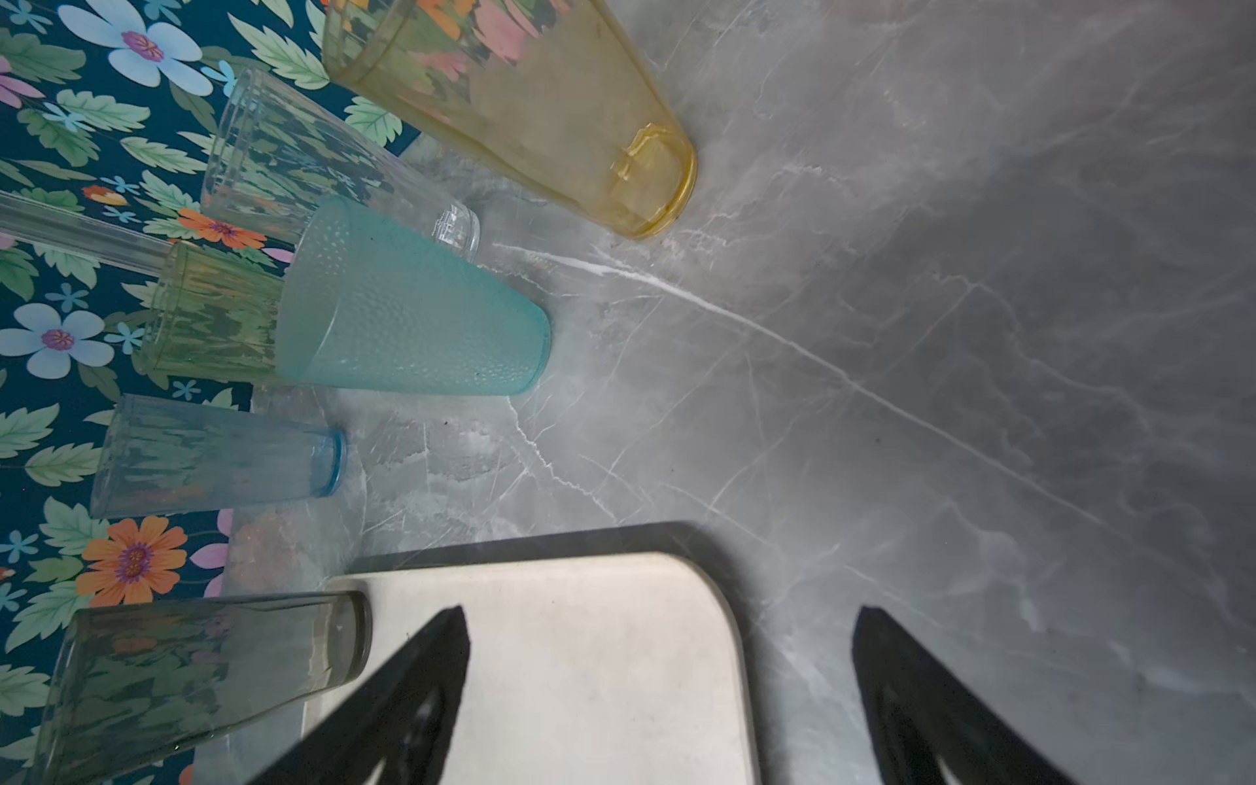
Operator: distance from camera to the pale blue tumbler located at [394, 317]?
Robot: The camera is 189 mm from the pale blue tumbler located at [394, 317].
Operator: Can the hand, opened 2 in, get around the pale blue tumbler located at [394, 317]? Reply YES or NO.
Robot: NO.
